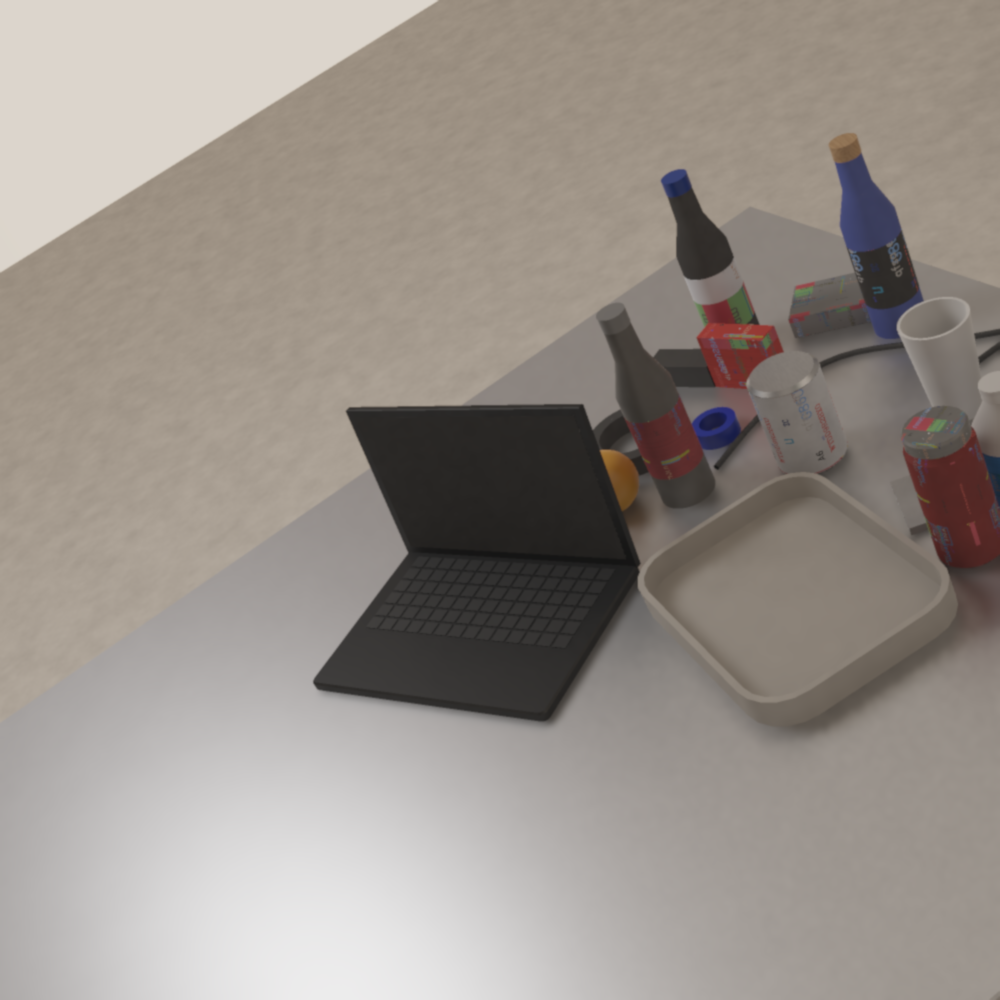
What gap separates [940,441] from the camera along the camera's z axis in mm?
1327

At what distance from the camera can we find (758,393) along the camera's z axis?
155.7cm

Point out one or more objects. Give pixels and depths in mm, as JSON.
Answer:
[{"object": "jar", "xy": [952, 486], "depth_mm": 1346}]

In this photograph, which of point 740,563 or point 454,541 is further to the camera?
point 454,541

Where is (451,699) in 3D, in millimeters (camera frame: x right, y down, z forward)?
(-47, 194, 1540)

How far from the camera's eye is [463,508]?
1676 millimetres

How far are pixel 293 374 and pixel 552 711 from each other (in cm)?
261.9

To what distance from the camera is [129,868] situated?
1560 millimetres

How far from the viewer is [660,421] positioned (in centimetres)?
158.5

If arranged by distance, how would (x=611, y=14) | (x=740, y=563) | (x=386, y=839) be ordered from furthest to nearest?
(x=611, y=14) → (x=740, y=563) → (x=386, y=839)

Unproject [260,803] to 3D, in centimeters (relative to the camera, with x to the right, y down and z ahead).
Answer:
(-23.5, 29.8, 155.5)

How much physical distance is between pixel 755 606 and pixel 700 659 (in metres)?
0.087

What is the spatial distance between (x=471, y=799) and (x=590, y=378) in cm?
66.0

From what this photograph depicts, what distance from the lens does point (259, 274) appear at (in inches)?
180.82

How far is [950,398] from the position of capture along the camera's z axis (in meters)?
1.551

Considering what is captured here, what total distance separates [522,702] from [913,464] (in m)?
0.423

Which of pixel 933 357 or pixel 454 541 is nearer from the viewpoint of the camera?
pixel 933 357

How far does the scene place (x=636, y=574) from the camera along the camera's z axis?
62.37 inches
